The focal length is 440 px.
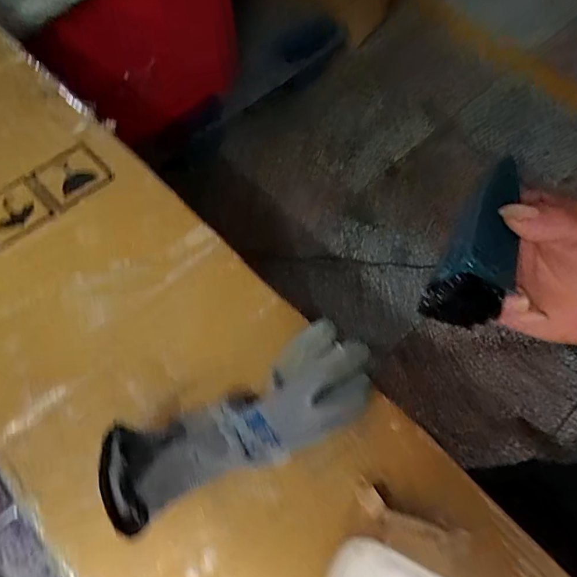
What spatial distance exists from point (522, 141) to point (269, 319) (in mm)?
1454

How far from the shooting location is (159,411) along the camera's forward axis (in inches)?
13.51

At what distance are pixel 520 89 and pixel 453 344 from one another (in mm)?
1031

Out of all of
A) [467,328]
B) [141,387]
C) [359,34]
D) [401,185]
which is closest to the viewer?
[141,387]

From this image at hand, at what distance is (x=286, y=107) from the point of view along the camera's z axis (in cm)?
138.6

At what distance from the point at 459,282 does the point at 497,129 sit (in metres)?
0.661

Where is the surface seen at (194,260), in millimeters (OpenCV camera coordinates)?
(-83, -24, 397)

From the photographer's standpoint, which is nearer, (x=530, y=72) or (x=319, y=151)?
(x=319, y=151)

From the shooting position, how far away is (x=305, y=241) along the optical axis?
49.91 inches

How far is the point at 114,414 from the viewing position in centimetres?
34.2

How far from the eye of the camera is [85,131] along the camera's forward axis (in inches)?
17.81

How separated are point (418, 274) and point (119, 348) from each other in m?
0.996

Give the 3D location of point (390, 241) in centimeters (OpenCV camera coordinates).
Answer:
(29.5, -13.5, 127.8)

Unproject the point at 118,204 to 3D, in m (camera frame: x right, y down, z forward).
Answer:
(-0.159, -0.079, 0.422)

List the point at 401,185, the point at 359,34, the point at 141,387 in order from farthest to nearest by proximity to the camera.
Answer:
the point at 359,34 → the point at 401,185 → the point at 141,387

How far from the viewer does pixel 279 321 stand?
372 millimetres

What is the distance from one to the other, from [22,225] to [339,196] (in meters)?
1.023

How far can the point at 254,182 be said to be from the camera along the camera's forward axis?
1.421 metres

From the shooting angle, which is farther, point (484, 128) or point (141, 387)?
point (484, 128)

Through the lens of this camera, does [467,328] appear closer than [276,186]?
Yes

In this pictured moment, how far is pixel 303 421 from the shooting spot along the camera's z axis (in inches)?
11.08

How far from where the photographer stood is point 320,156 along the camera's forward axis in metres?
1.431

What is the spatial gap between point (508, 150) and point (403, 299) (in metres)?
0.689
